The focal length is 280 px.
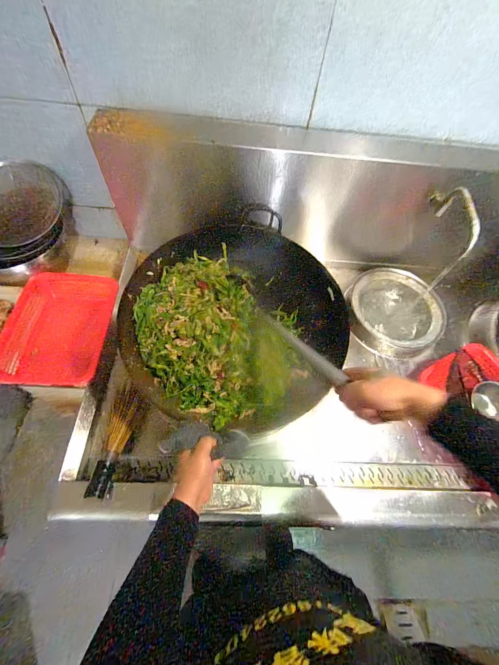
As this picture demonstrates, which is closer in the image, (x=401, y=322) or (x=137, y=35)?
(x=137, y=35)

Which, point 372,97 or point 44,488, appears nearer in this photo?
point 372,97

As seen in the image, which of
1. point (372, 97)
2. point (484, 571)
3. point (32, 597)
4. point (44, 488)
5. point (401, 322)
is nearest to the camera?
point (484, 571)

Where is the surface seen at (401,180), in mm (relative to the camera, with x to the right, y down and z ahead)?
(557, -556, 1032)

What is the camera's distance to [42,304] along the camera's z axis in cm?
87.6

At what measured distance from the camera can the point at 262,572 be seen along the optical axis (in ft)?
1.951

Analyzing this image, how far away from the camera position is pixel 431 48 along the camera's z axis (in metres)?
0.665

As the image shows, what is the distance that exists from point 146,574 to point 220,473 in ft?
1.088

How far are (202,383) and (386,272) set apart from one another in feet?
2.470

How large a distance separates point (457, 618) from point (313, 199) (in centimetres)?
136.7

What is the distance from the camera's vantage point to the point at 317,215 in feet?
4.285

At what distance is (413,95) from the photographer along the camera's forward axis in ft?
2.408

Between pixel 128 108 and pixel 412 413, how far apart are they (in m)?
0.939

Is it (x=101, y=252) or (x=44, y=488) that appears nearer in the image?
(x=101, y=252)

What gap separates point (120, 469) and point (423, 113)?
1198 millimetres

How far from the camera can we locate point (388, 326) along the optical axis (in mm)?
904

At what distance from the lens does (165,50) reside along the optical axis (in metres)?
0.670

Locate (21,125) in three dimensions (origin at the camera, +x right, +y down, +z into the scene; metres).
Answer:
(-0.676, -0.613, 0.835)

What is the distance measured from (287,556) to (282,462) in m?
0.191

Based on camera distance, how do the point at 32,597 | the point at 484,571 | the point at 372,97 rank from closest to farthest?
the point at 484,571
the point at 372,97
the point at 32,597

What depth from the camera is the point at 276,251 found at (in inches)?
31.43

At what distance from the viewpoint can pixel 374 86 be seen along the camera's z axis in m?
0.722

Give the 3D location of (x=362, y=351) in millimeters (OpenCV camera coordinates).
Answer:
(361, 59, 895)
